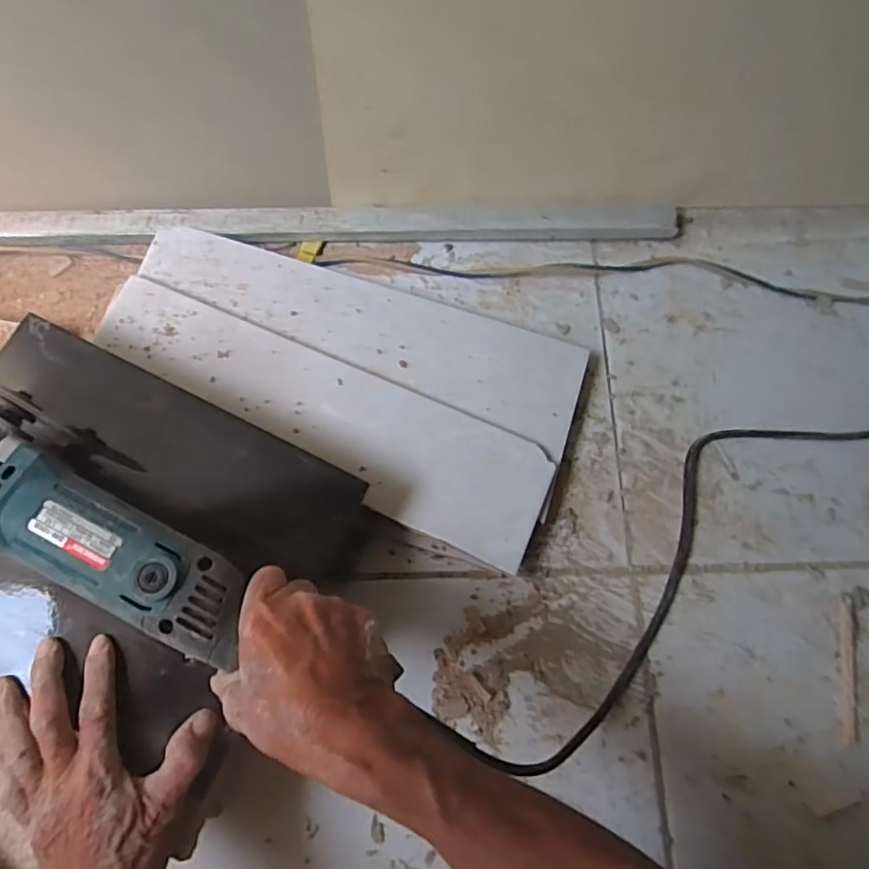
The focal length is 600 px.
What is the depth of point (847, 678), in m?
0.469
